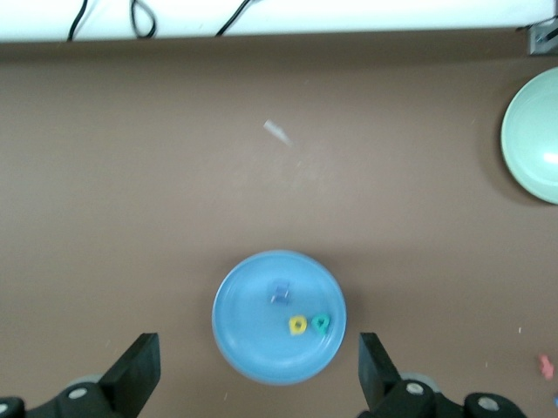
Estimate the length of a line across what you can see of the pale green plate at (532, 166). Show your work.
True size ≈ 15.9 cm
Edge pixels: (529, 81), (529, 192)
Size in pixels = 192 - 81 = 111 px
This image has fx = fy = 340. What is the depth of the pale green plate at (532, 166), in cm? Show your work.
Distance from the camera = focal length · true size / size in pixels = 340 · 15.9 / 111 = 48.7 cm
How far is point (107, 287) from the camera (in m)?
0.53
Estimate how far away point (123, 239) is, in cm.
53.0
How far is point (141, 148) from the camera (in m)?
0.53
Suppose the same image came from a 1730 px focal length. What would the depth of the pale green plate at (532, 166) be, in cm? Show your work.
Distance from the camera = focal length · true size / size in pixels = 1730 · 15.9 / 111 = 247.8 cm
